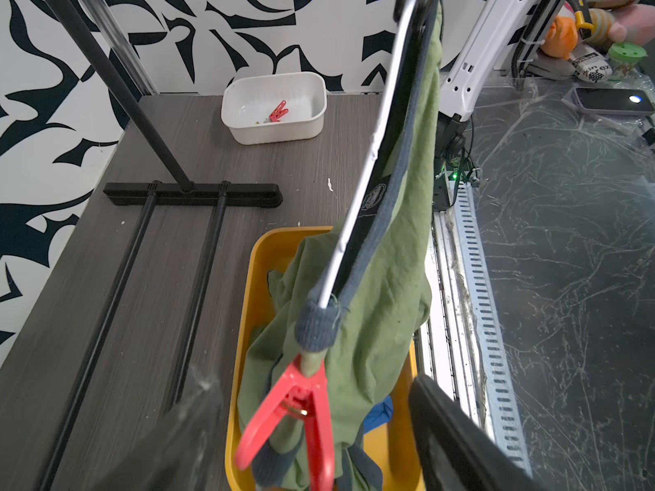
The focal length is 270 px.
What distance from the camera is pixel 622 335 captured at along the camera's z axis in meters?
0.46

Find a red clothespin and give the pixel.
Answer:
(292,408)

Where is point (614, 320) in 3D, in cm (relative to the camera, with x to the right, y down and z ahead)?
(45.6, 11.2, 47.4)

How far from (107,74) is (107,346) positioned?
0.41 meters

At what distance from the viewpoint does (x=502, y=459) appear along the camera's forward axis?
0.07m

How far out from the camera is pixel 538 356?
453 mm

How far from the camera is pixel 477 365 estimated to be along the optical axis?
0.45 m

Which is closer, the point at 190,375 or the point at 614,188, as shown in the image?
the point at 190,375

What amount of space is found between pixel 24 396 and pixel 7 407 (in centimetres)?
2.6

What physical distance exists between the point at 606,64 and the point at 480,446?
0.98m

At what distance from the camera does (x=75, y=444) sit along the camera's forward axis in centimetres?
40.5

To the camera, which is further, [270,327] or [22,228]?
[22,228]

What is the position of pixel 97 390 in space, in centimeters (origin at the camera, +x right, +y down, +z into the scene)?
(-38.1, 22.3, 43.5)

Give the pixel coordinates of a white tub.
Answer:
(273, 127)

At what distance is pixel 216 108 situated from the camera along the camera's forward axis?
71.5 cm

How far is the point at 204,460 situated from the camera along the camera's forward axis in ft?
0.27

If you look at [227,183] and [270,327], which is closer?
[270,327]

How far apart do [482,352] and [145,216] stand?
0.66 metres

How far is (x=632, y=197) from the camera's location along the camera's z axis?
570mm
